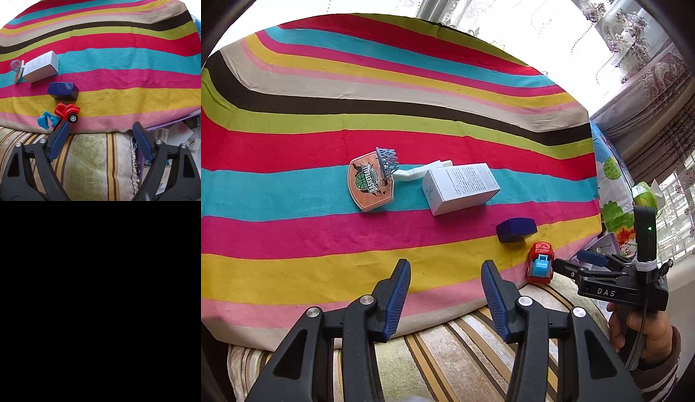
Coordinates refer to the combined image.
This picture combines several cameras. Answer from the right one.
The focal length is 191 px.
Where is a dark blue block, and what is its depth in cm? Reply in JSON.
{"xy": [517, 229], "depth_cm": 22.1}
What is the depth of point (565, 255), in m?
0.28
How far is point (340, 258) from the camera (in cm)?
15.9
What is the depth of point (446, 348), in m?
0.14
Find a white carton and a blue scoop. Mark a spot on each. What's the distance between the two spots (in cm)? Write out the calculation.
White carton: pixel (461, 188), depth ≈ 20.4 cm
Blue scoop: pixel (539, 266), depth ≈ 19.6 cm
Gap across the image ≈ 12.9 cm
Depth gap = 20.4 - 19.6 = 0.8 cm
Total distance = √(gap across the image² + depth gap²) = √(12.9² + 0.8²) = 12.9 cm
